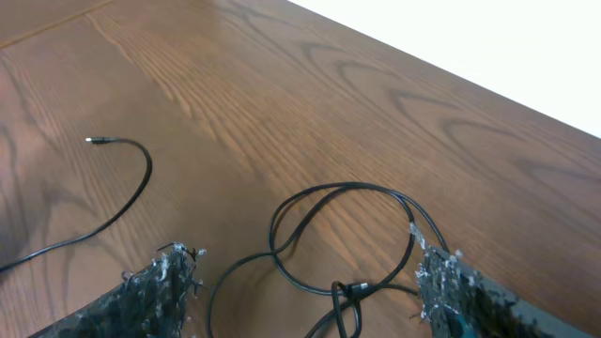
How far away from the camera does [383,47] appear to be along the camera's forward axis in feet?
1.797

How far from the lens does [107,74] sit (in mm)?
571

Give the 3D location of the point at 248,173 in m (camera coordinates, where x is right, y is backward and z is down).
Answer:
(-0.066, -0.411, 0.008)

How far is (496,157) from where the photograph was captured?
39.1cm

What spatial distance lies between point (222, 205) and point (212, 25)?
0.441m

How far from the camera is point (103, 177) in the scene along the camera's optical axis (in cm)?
42.8

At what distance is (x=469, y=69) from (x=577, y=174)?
0.672 ft

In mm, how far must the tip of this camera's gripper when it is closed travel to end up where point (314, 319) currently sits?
236

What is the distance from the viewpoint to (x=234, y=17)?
2.153ft

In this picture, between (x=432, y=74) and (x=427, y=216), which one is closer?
(x=427, y=216)

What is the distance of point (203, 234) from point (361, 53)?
15.88 inches

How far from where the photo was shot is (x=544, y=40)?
376mm

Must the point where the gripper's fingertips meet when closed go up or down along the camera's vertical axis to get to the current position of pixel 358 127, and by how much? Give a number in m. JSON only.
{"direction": "up", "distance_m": 0.093}

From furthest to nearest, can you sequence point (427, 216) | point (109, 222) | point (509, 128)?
point (509, 128) → point (109, 222) → point (427, 216)

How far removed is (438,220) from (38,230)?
496mm

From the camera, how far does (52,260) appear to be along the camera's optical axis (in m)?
0.360

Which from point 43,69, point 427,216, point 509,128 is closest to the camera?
point 427,216

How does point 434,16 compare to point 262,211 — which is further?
point 434,16

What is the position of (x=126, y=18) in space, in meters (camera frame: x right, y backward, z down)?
(-0.396, -0.697, -0.344)

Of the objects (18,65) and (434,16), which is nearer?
(434,16)

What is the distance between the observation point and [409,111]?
451mm

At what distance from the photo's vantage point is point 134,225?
378 mm

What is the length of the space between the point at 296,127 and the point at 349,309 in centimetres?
25.6

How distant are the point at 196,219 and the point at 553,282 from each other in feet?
1.281

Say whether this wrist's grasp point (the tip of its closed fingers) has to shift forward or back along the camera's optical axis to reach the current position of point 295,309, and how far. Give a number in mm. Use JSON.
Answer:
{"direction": "forward", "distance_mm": 212}

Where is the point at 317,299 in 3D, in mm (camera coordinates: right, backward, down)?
(21, -311, 135)

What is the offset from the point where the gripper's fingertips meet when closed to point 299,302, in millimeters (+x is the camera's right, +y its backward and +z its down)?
(2, -215, 104)
